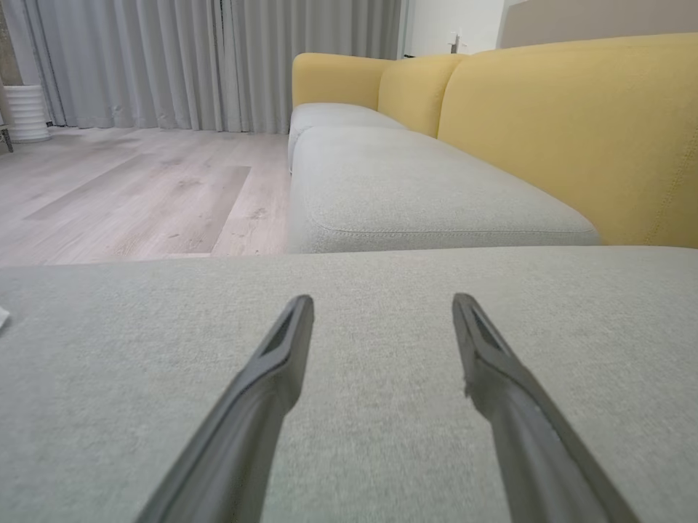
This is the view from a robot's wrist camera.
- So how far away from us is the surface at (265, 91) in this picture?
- About 3.342 m.
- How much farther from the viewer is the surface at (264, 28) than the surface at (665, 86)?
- About 2.585 m.
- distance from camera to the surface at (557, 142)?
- About 0.797 m.
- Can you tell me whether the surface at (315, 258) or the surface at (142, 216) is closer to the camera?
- The surface at (315, 258).
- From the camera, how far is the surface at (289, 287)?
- About 0.293 m.
